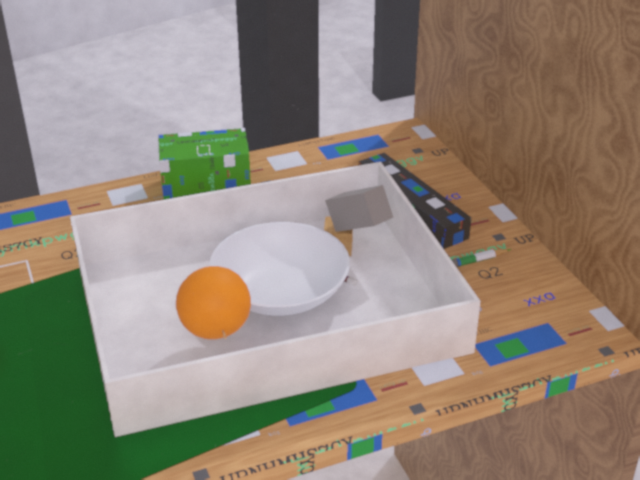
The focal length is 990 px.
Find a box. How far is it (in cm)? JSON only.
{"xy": [203, 162], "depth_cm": 131.3}
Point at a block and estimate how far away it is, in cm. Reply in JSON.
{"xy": [359, 208], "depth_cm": 117.3}
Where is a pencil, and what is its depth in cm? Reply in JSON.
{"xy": [478, 257], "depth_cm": 123.5}
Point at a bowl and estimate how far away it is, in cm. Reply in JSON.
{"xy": [285, 265], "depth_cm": 122.1}
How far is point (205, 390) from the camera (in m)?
1.007
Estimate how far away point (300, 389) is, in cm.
105.0
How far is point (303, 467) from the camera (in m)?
0.993
